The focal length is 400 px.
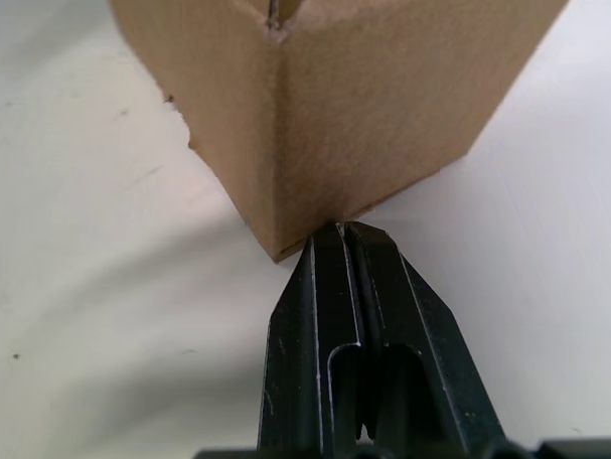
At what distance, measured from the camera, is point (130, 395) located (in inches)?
3.29

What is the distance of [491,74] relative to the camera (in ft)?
0.266

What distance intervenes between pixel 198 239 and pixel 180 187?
0.056 feet

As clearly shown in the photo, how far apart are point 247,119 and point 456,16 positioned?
0.036 m

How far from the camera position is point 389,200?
10.7cm

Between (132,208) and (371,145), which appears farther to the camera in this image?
(132,208)

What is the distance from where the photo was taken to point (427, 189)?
0.107m

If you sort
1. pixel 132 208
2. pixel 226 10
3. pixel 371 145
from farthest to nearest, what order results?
1. pixel 132 208
2. pixel 371 145
3. pixel 226 10

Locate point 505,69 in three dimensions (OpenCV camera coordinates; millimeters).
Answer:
(44, -35, 84)

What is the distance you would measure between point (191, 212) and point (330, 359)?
0.203 ft

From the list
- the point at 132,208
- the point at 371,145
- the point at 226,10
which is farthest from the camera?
the point at 132,208

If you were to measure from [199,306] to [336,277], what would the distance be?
3.9cm

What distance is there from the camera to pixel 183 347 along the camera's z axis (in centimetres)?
8.9

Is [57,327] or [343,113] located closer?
[343,113]

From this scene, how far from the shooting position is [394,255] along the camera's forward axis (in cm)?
7.6

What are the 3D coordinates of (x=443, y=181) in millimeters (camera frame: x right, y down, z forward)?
(38, -13, 108)

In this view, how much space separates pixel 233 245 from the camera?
10.0 cm

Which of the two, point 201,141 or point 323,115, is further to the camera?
point 201,141

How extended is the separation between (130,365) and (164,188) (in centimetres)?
4.6

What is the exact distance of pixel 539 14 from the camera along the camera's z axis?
7.4 centimetres

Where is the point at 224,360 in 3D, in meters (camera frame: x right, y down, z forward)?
(-0.018, 0.029, 0.087)

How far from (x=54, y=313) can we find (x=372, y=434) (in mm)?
77

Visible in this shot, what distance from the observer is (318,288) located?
2.68 inches
